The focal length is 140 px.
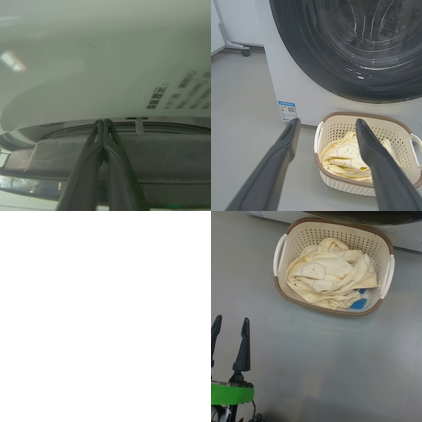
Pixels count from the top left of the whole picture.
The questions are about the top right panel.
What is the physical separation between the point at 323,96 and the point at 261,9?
280 mm

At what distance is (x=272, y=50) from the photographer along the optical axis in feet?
1.352

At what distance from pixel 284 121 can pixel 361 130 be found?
0.596 meters

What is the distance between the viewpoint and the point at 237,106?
0.733m

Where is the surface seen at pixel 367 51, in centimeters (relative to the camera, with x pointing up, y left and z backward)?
(15.1, -14.5, -39.5)

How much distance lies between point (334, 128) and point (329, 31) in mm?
308

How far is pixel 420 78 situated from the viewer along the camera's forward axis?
1.072ft

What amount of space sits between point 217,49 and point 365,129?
132.8 cm

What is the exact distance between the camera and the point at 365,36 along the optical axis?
1.290 ft

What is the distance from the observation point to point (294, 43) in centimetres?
35.6

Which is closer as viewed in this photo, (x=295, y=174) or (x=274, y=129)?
(x=295, y=174)

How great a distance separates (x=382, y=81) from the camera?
0.362 m

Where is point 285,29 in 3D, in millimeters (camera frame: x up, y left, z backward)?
(175, 70, -340)

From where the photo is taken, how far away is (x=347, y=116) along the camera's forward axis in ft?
1.610

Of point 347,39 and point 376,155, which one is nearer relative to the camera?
point 376,155

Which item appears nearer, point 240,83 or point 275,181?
point 275,181

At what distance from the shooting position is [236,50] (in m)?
1.243
